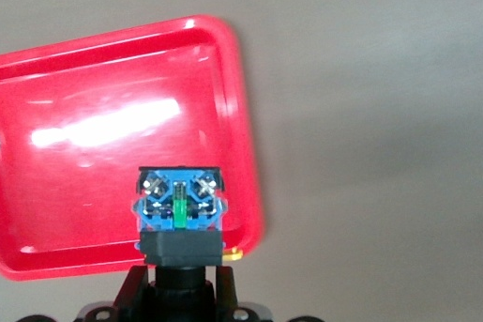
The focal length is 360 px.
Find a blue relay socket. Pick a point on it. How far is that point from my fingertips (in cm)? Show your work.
Where the fingertips would meet: pixel (180, 301), depth ~ 16.4 cm
Blue relay socket: pixel (180, 199), depth ~ 13.4 cm
Ahead = object depth - fingertip depth = 13.4 - 16.4 = -3.0 cm
Right of the fingertips ~ 0.2 cm
Down from the fingertips ~ -4.9 cm
Straight-line distance = sqrt(ahead**2 + right**2 + down**2) = sqrt((-3.0)**2 + 0.2**2 + (-4.9)**2) = 5.7 cm
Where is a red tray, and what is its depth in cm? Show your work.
Pixel: (57, 122)
Opposite edges: (86, 38), (123, 269)
Apparent size = sqrt((123 - 86)**2 + (269 - 38)**2) = 234 px
Real size ~ 26.3 cm
Depth = focal length * real size / apparent size = 360 * 26.3 / 234 = 40.5 cm
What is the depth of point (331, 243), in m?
0.424
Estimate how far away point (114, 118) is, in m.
0.424
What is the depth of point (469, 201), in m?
0.401
